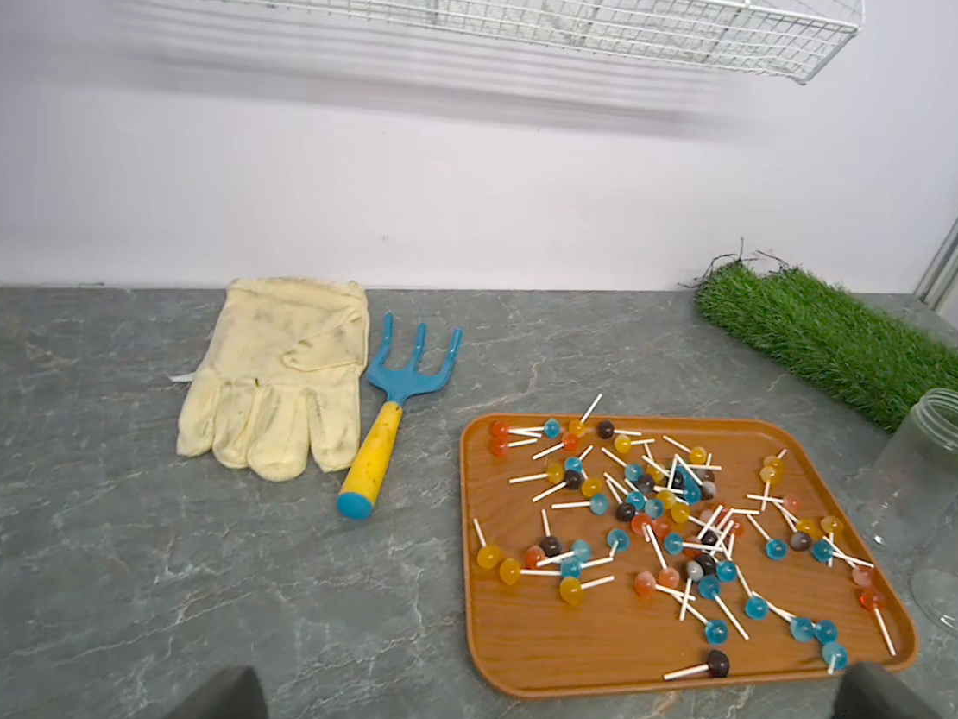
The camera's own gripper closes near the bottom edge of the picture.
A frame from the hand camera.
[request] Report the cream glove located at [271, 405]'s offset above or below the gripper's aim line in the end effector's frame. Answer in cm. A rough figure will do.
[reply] 14cm down
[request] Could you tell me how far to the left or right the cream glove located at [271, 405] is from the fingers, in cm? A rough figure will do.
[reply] 21cm to the left
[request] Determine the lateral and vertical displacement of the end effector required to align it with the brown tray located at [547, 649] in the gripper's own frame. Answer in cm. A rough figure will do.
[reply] 1cm to the right, 21cm down
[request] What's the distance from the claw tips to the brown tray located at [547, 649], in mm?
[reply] 279mm
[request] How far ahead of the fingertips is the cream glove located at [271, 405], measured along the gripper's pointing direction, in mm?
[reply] 334mm
